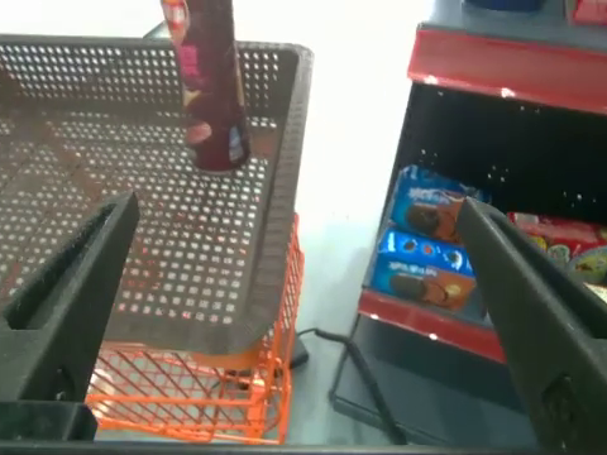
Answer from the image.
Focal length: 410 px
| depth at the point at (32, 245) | 370 mm |
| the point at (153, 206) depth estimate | 400 mm |
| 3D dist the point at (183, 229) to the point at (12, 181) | 211 mm |
